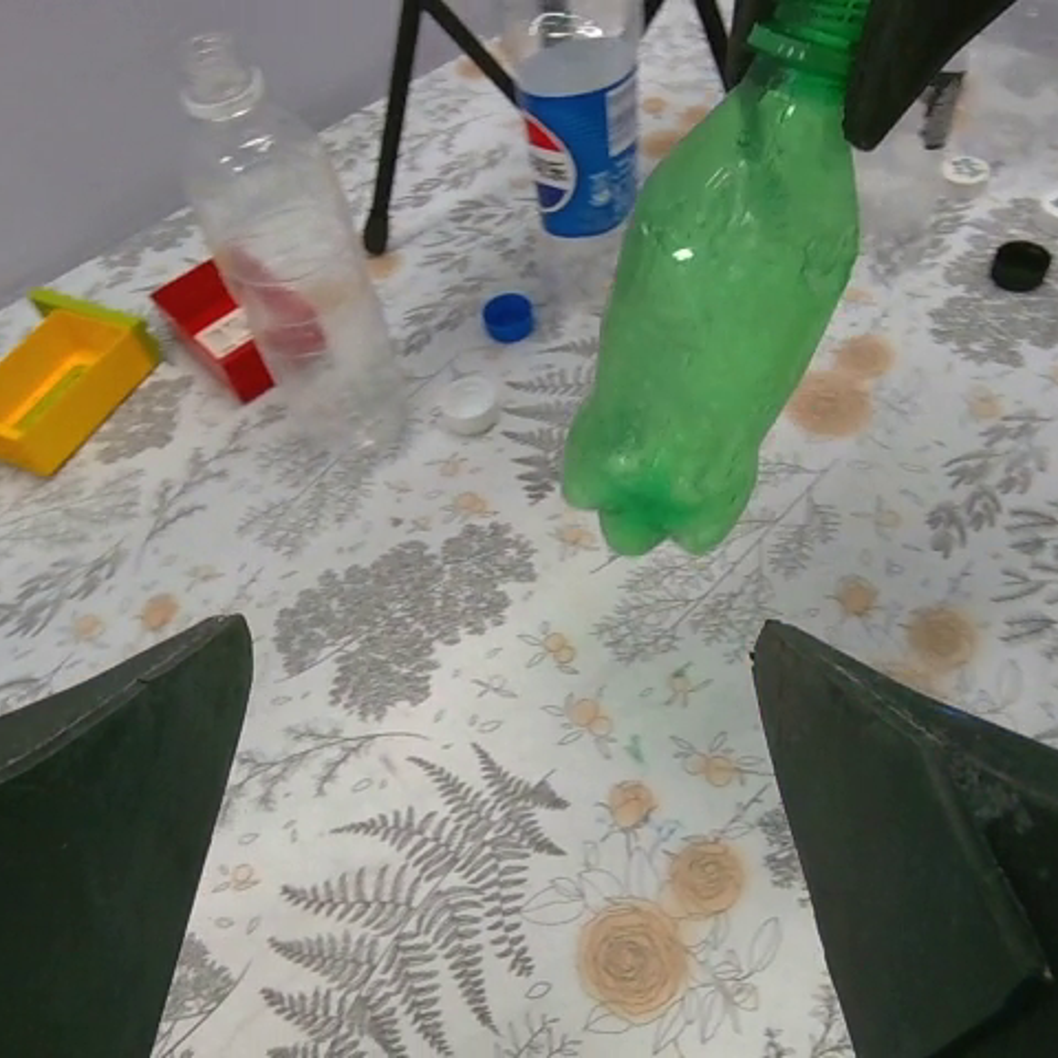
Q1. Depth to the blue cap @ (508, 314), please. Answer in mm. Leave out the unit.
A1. 512

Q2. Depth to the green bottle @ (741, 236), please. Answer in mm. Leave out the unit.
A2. 216

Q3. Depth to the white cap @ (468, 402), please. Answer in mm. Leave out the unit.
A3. 471

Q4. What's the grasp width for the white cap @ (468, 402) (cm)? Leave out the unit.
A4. 3.0

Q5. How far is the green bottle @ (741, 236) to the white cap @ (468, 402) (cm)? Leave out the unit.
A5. 26.8

